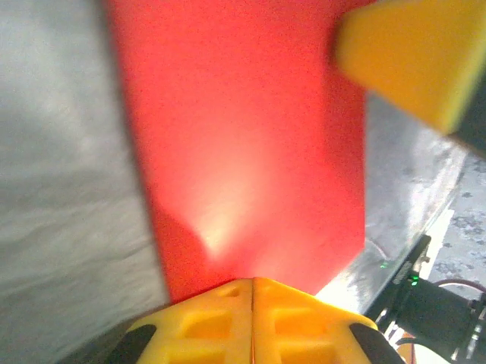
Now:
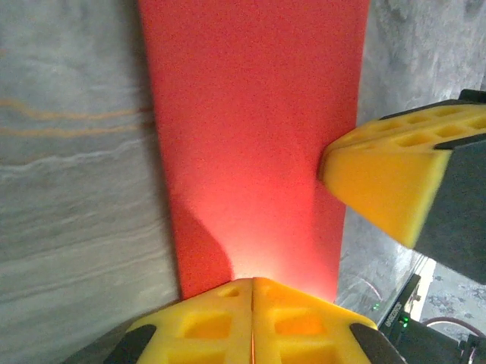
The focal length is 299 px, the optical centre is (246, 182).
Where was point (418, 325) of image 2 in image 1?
[427, 284]
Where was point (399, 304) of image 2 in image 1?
[408, 263]
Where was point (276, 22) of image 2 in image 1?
out of view
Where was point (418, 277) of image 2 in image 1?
[429, 238]
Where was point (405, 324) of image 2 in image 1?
[414, 283]
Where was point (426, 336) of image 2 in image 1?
[436, 294]
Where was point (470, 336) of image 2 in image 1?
[482, 296]
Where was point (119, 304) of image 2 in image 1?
[53, 145]
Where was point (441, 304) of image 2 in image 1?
[448, 271]
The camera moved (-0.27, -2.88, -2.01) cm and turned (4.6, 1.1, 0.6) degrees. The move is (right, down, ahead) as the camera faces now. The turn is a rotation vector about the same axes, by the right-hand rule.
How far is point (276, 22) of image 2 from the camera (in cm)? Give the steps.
Same point in image 1: out of view, so can't triangulate
Estimated depth ≈ 7.7 cm
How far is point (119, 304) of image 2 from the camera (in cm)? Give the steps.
Same point in image 1: (53, 145)
Lens distortion: small
With the camera's turn undone = (53, 145) rotated by (-4.6, -1.1, -0.6) degrees = (46, 171)
Shift in y = 171 - 304 = -133 px
Pixels from centre = 171 - 182 = -11 px
Depth = (focal length * move down - pixels from centre * move ahead) / shift = (299 * (-2.88) - (-11) * (-2.01)) / (-133) = (-861.12 - 22.11) / (-133) = -883.23 / (-133) = 6.6 cm
